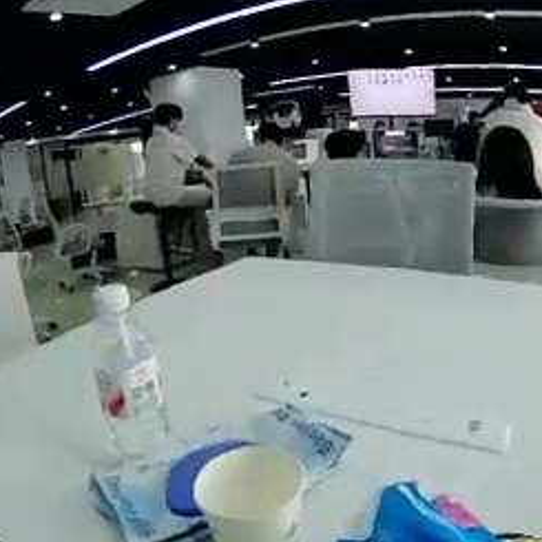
Prompt: If an outpainting tool extended the scene outward past the bottle near (124, 355), away from the paper cup, which border would grow, left or right?
Response: Left.

Prompt: After rotating the photo 90 degrees counterclockwise, is the paper cup higher or lower than the bottle near (124, 355)?
Response: Higher.

